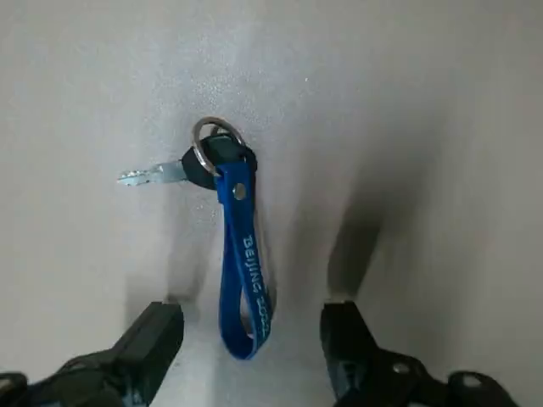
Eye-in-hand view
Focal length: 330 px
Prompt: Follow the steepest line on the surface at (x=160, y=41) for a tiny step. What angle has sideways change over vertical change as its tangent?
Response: 90°

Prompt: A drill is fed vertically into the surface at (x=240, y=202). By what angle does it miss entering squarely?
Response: 39°

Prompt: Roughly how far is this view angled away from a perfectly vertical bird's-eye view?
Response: 8°

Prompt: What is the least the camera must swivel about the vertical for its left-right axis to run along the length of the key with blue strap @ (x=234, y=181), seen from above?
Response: 83°

